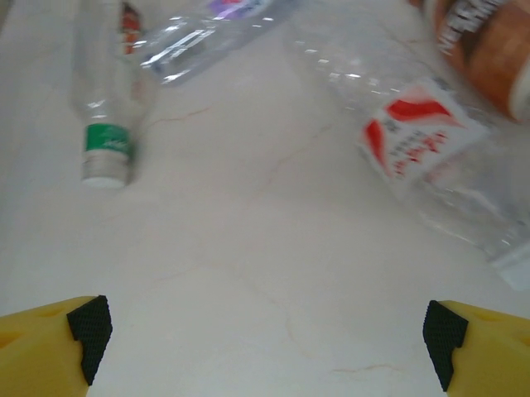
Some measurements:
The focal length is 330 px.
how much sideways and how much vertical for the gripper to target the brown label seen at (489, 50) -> 0.127 meters right, then 0.065 meters up
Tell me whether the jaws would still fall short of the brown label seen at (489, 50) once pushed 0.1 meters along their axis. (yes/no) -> yes
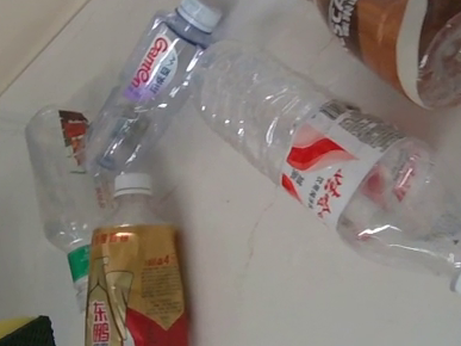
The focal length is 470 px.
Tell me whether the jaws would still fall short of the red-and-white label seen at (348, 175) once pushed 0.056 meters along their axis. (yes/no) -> yes
